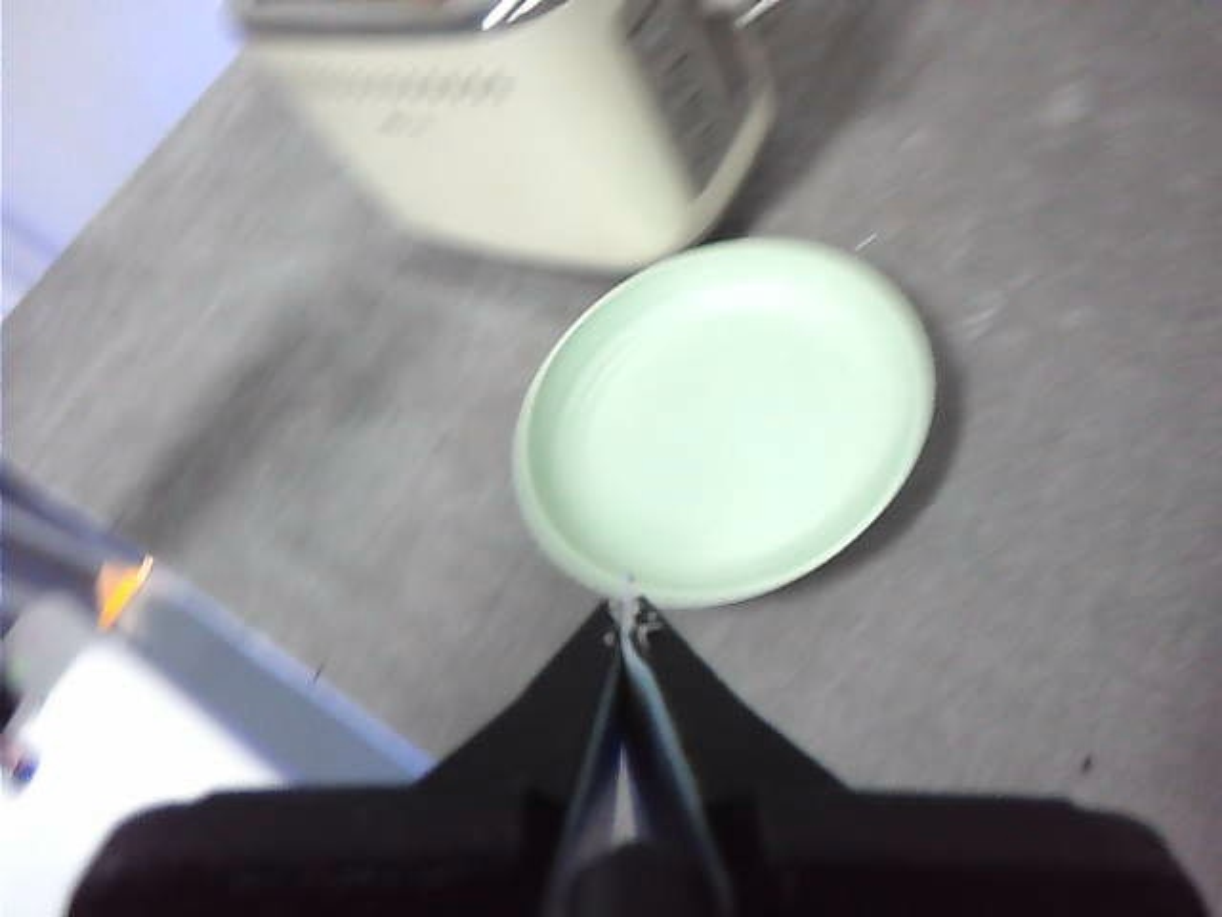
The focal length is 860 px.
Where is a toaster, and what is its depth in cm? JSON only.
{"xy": [558, 132], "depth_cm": 39.6}
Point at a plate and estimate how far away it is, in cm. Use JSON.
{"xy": [722, 421], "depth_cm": 42.1}
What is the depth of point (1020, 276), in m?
0.401
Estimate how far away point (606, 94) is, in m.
0.381
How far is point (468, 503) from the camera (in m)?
0.459
